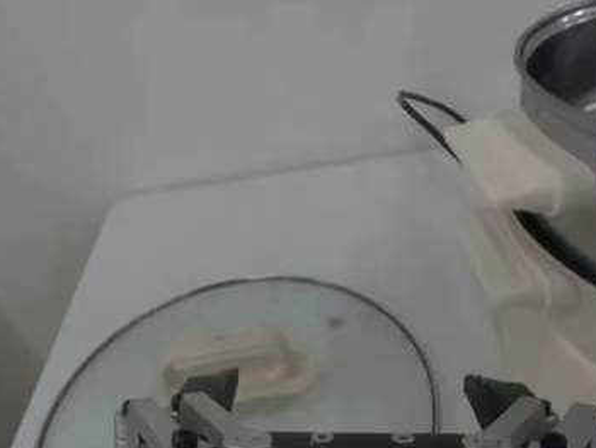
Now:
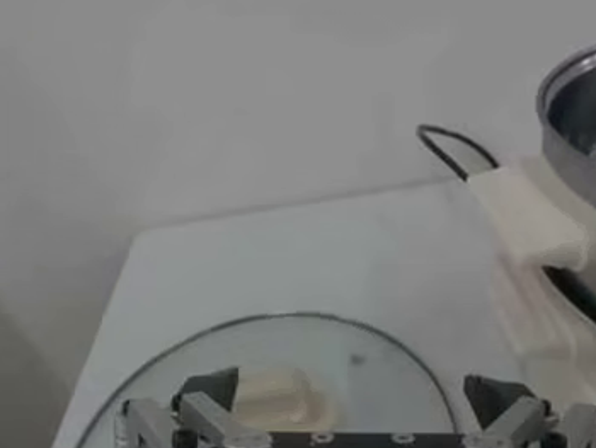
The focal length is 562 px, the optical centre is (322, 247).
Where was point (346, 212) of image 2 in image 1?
[324, 179]
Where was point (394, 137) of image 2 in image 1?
[372, 104]
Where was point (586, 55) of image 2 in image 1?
[565, 12]
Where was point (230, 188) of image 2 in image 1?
[207, 155]
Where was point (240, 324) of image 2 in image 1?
[217, 289]
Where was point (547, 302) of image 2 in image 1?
[523, 253]
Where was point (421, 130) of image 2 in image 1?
[401, 96]
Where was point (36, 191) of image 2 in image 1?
[6, 157]
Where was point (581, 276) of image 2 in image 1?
[555, 223]
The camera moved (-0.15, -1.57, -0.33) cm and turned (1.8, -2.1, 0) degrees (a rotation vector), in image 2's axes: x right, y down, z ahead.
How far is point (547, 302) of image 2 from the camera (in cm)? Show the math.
Same point in image 1: (523, 253)
Lens distortion: small
Corrected for the turn = (523, 253) rotated by (-1.8, 2.1, 0) degrees = (547, 271)
Parallax in y = 271 − 302 = -31 px
Pixels from centre = 271 − 247 = 24 px
Depth = (focal length × move down − pixels from centre × move ahead) ÷ parallax = (562 × (-1.57) − 24 × (-0.33)) ÷ (-31) = (-882.34 − (-7.92)) ÷ (-31) = -874.42 ÷ (-31) = 28.2 cm
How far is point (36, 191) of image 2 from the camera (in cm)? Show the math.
Same point in image 1: (6, 157)
Lens distortion: small
Corrected for the turn = (6, 157) rotated by (-1.8, 2.1, 0) degrees = (34, 177)
Parallax in y = 177 − 191 = -14 px
Pixels from centre = 177 − 247 = -70 px
Depth = (focal length × move down − pixels from centre × move ahead) ÷ parallax = (562 × (-1.57) − (-70) × (-0.33)) ÷ (-14) = (-882.34 − 23.1) ÷ (-14) = -905.44 ÷ (-14) = 64.7 cm
